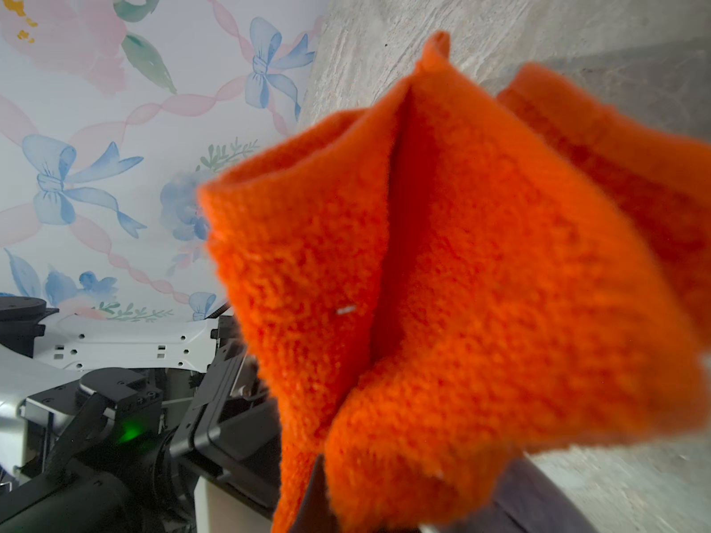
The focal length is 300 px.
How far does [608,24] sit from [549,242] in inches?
11.10

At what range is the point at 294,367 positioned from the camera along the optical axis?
0.066m

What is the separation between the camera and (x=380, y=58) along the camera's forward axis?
418 mm

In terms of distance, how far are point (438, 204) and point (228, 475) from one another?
157mm

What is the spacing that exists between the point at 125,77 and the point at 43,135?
152 mm

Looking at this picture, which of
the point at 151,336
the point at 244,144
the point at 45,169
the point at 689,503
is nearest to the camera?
the point at 689,503

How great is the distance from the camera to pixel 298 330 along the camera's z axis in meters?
0.064

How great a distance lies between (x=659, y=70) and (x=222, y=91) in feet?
2.087

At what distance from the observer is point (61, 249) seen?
55.9 centimetres

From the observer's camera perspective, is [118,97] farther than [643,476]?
Yes

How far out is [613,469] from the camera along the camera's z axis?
0.203m

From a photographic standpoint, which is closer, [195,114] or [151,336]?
[151,336]

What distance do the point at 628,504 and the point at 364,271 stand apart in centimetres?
26.7

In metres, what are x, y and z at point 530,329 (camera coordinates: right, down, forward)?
(0.030, 0.010, 0.051)

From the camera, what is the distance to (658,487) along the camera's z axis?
0.610ft

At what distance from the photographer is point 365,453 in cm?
6.1

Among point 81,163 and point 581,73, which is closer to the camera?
point 581,73

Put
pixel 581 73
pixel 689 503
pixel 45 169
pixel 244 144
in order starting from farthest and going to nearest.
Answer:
pixel 244 144, pixel 45 169, pixel 581 73, pixel 689 503

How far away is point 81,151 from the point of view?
51.1cm

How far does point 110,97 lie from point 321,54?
0.364 meters

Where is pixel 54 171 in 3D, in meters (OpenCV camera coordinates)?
(-0.504, -0.149, 0.504)

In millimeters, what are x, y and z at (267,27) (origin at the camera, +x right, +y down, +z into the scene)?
(-171, -433, 581)

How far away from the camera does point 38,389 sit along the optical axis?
0.230 m
